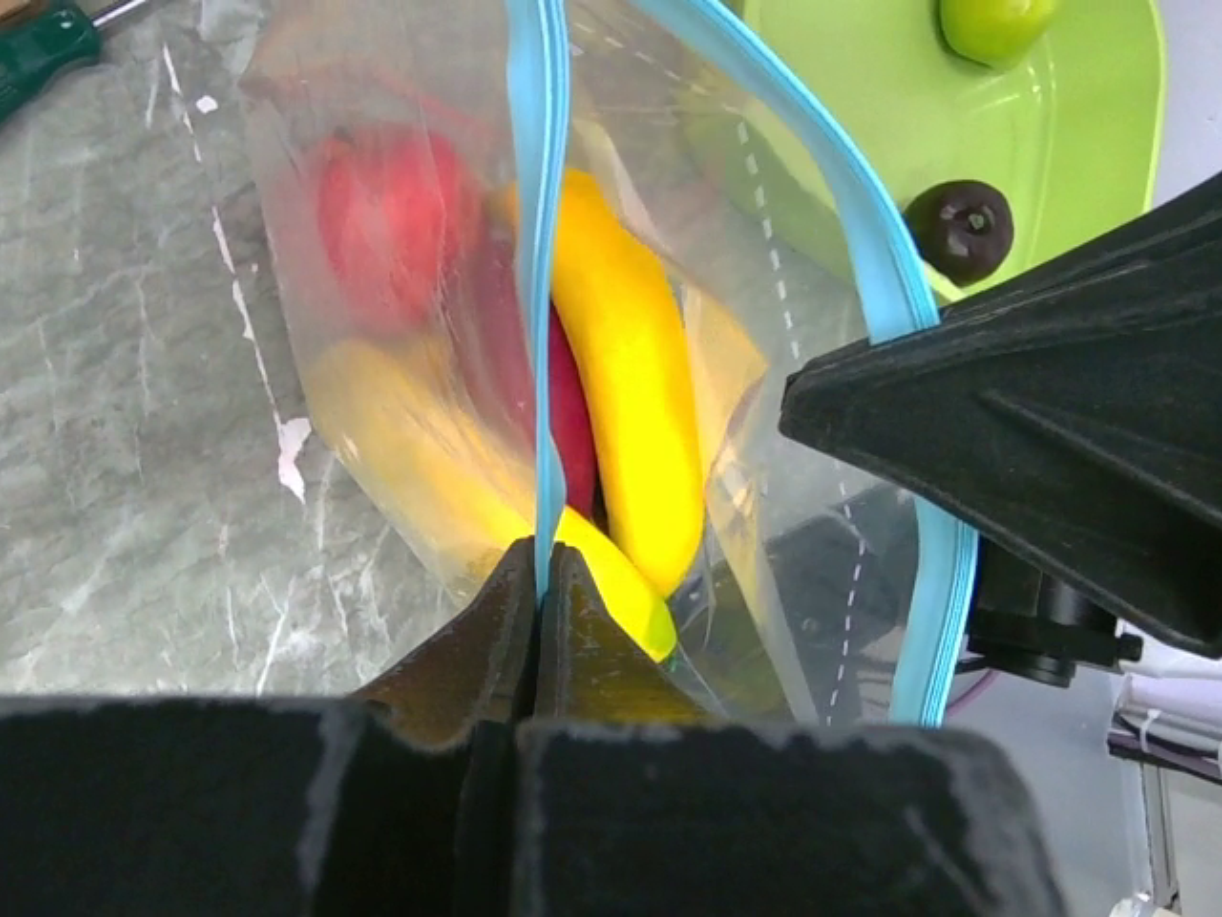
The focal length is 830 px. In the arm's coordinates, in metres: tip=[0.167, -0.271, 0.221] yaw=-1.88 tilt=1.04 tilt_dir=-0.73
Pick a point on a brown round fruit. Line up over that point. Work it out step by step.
Brown round fruit: pixel (963, 226)
Spot straight below the gripper: (261, 512)
Offset right in the picture ≈ 0.362 m
Offset up in the picture ≈ 0.162 m
Picture right, in the arm's axes = (cos(yaw), sin(yaw)) = (cos(-1.88), sin(-1.88)) = (-0.304, -0.953)
Picture up, in the arm's axes = (-sin(yaw), cos(yaw)) = (0.953, -0.304)
Move = offset right × picture right + offset up × picture up = 0.362 × (-0.304, -0.953) + 0.162 × (0.953, -0.304) = (0.044, -0.394) m
New position = tip + move = (0.167, -0.271) + (0.044, -0.394) = (0.211, -0.665) m
Distance to move = √(0.044² + (-0.394)²) = 0.396 m
Lined up to begin with (within 0.02 m)? 0.396 ≥ 0.02, so no
